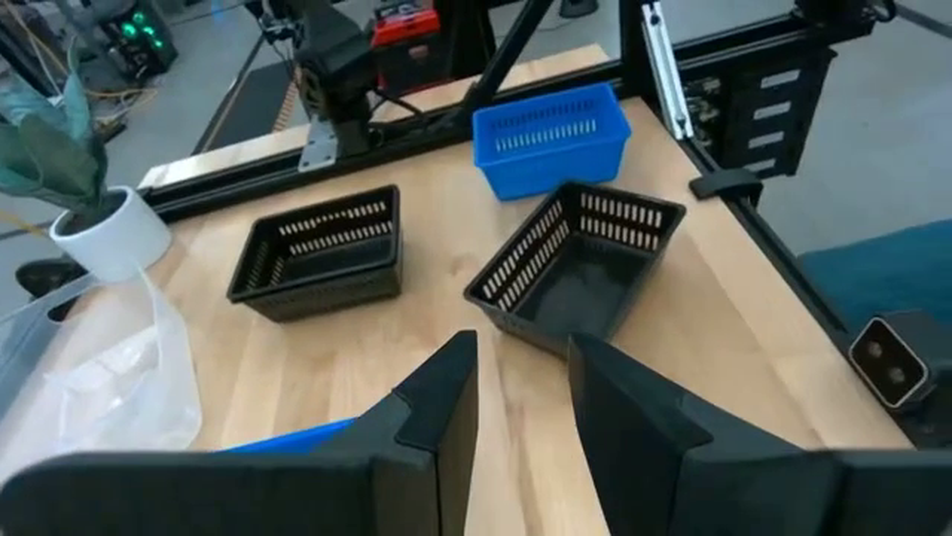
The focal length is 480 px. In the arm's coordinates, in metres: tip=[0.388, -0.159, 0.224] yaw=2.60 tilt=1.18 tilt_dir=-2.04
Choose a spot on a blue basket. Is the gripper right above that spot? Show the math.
Blue basket: at (546, 158)
Spot straight below the gripper: below the picture
Gap right in the picture ≈ 0.025 m
Gap up in the picture ≈ 0.359 m
Picture right, in the arm's axes = (cos(yaw), sin(yaw)) = (cos(2.60), sin(2.60)) = (-0.857, 0.516)
Picture up, in the arm's axes = (-sin(yaw), cos(yaw)) = (-0.516, -0.857)
Move = gap right · picture right + gap up · picture up = 0.025 · (-0.857, 0.516) + 0.359 · (-0.516, -0.857) = (-0.207, -0.295) m
Goal = tip + move = (0.388, -0.159) + (-0.207, -0.295) = (0.181, -0.454) m
Distance to move = √((-0.207)² + (-0.295)²) = 0.360 m
Lined up (within 0.02 m)? 0.360 ≥ 0.02, so no
